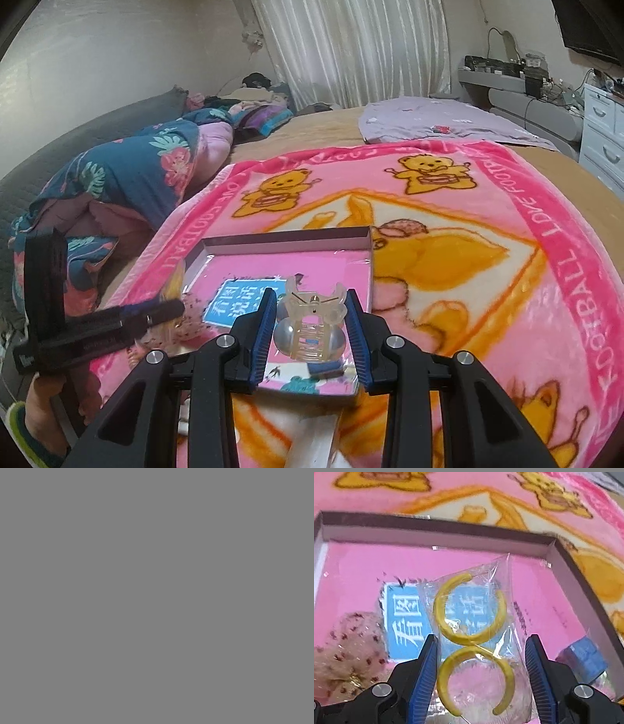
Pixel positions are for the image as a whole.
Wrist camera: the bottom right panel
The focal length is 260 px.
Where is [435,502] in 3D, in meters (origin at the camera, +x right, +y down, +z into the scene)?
(-0.051, -0.141, 0.360)

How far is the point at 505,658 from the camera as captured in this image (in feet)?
0.37

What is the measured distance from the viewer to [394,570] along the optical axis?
0.830 feet

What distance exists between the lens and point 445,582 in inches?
4.95

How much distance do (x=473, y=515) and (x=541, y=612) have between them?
0.18 m

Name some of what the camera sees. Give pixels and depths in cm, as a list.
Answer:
- small blue box [582,659]: 21.5 cm
- shallow grey box [436,524]: 27.7 cm
- beige dotted scrunchie [334,661]: 14.3 cm

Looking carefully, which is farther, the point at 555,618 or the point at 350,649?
the point at 555,618

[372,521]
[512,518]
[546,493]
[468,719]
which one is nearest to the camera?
[468,719]

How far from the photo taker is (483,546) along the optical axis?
31.0 centimetres

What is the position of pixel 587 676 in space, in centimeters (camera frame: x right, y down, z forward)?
(10.7, 7.3, 20.9)

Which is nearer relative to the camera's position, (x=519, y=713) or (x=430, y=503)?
(x=519, y=713)

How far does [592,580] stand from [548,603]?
0.398 ft

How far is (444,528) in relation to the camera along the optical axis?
0.928ft

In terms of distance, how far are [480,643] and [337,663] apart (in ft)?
0.32

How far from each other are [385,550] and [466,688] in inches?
8.05

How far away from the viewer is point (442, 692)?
105 mm

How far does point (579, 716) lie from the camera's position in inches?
2.68

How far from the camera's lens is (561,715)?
6.9 cm
